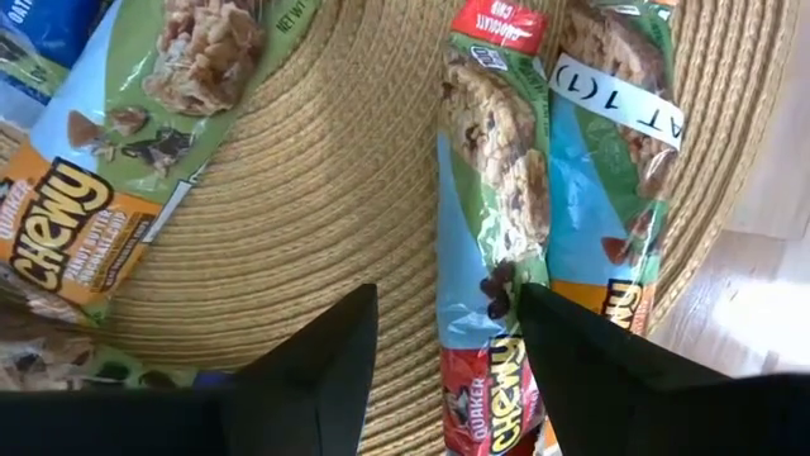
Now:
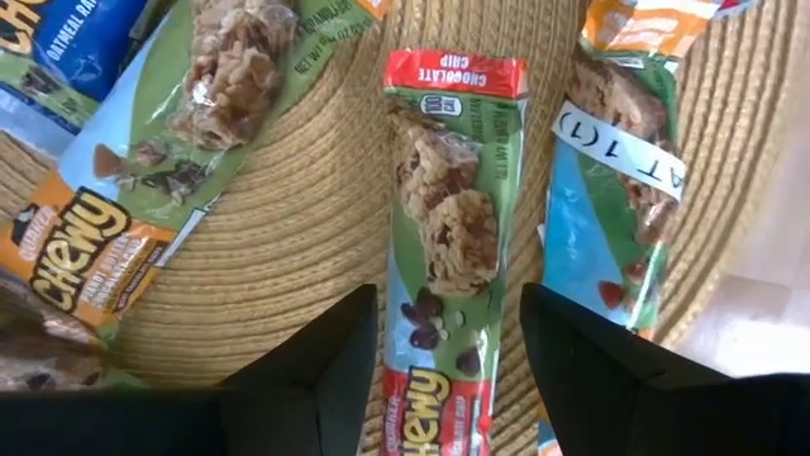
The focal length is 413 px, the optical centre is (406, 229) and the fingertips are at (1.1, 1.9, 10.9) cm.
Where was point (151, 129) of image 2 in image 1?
[127, 94]
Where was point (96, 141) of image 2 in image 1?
[69, 108]
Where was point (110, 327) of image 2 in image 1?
[99, 306]
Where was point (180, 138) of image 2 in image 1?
[159, 104]
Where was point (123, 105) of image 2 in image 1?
[95, 68]
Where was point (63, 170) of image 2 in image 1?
[36, 141]
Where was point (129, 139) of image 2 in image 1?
[104, 106]
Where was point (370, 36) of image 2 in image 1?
out of view
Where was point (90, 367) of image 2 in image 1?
[80, 346]
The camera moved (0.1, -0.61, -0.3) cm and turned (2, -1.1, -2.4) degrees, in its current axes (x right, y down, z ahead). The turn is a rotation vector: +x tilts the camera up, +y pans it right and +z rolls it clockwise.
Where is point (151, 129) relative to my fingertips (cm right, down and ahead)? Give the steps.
In image 1: (127, 94)
Lens distortion: small
With the camera's turn undone = (127, 94) rotated by (-2, 1.1, 2.4) degrees = (147, 100)
Parallax in y = 100 - 129 = -29 px
Pixels from centre = 100 - 229 = -129 px
Depth = (focal length · move down - pixels from centre · move ahead) / parallax = (413 · (-0.61) - (-129) · (-0.3)) / (-29) = (-251.93 - 38.7) / (-29) = -290.63 / (-29) = 10.0 cm
Right of the camera = (x - centre x) · depth / focal length = (151 - 406) · 10.0 / 413 = -6.2 cm
Down from the camera = (y - centre y) · depth / focal length = (129 - 229) · 10.0 / 413 = -2.4 cm
From the fingertips = (right, down, depth) - fingertips = (-6.2, -2.4, 10.0) - (1.1, 1.9, 10.9) = (-7.3, -4.3, -0.9) cm
Between the fingers? no
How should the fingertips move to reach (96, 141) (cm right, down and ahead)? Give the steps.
In image 1: (69, 108)
Lens distortion: small
With the camera's turn undone = (69, 108) rotated by (-2, 1.1, 2.4) degrees = (90, 112)
Parallax in y = 112 - 141 = -29 px
Pixels from centre = 112 - 229 = -117 px
Depth = (focal length · move down - pixels from centre · move ahead) / parallax = (413 · (-0.61) - (-117) · (-0.3)) / (-29) = (-251.93 - 35.1) / (-29) = -287.03 / (-29) = 9.9 cm
Right of the camera = (x - centre x) · depth / focal length = (96 - 406) · 9.9 / 413 = -7.4 cm
Down from the camera = (y - centre y) · depth / focal length = (141 - 229) · 9.9 / 413 = -2.1 cm
From the fingertips = (right, down, depth) - fingertips = (-7.4, -2.1, 9.9) - (1.1, 1.9, 10.9) = (-8.5, -4.0, -1.0) cm
Between the fingers? no
